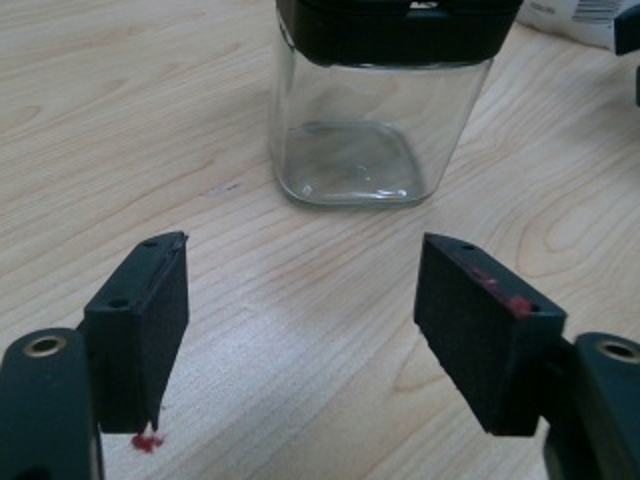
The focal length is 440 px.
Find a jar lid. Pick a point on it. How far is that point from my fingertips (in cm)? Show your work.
Where the fingertips would meet: pixel (299, 269), depth ≈ 11.4 cm
Jar lid: pixel (345, 33), depth ≈ 12.9 cm
Ahead = object depth - fingertip depth = 12.9 - 11.4 = 1.5 cm
Right of the fingertips ≈ 1.5 cm
Down from the fingertips ≈ -6.9 cm
Straight-line distance = sqrt(ahead^2 + right^2 + down^2) = sqrt(1.5^2 + 1.5^2 + (-6.9)^2) = 7.2 cm
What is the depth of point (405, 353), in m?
0.144
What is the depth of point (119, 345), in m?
0.070
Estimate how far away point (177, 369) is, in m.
0.137
